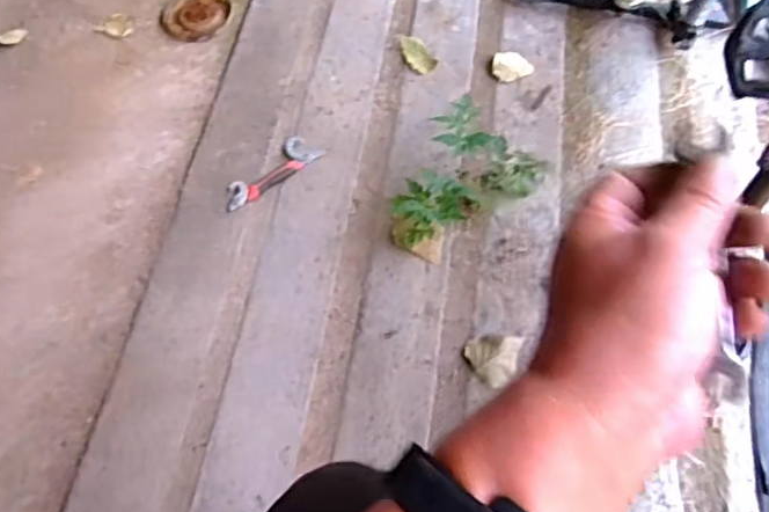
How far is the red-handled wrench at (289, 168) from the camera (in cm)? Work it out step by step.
Edges: (227, 211), (320, 149)
True span parallel to the image plane ≈ 17.8 cm
Span in pixels = √((320 − 227)² + (211 − 149)²) = 112 px
Focal length ≈ 670 px
Distance from the camera = focal length × true span / span in pixels = 670 × 17.8 / 112 = 106.5 cm
